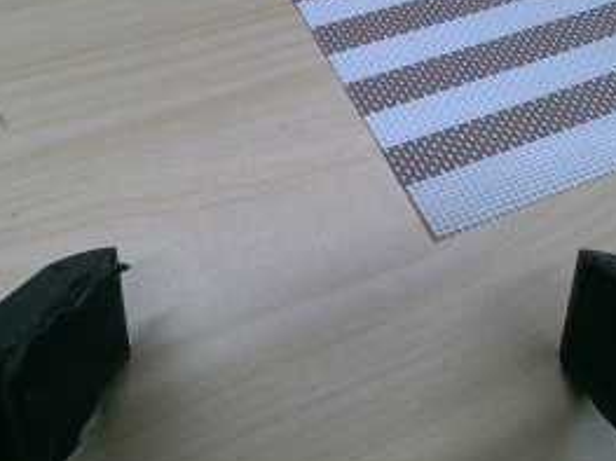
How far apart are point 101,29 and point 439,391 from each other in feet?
0.420

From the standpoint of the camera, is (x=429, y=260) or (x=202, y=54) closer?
(x=429, y=260)

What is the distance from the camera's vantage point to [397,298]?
10.5 cm

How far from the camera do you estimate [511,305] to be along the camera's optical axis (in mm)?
105

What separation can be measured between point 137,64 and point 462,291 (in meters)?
0.101

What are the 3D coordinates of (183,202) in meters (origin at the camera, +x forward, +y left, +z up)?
(0.115, 0.028, 0.006)

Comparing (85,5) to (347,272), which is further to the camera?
(85,5)

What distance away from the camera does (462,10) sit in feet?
0.484

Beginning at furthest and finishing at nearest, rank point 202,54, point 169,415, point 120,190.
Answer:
point 202,54 → point 120,190 → point 169,415

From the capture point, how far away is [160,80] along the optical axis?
13.2 cm

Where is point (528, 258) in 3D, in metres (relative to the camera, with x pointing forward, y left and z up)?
(0.110, -0.047, -0.006)

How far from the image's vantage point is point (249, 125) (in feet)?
0.413

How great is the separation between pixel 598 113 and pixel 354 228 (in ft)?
0.235

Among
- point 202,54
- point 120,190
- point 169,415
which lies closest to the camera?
point 169,415

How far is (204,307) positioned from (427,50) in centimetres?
9.1

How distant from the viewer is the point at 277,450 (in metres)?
0.090

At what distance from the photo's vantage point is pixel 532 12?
148 millimetres

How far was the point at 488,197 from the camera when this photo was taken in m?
0.116

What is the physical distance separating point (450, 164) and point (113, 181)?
0.079 metres

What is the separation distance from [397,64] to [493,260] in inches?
2.35

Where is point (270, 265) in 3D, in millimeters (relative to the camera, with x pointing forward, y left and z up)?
(107, 8, -8)

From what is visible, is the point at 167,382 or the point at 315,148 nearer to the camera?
the point at 167,382

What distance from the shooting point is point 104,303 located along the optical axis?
0.261ft
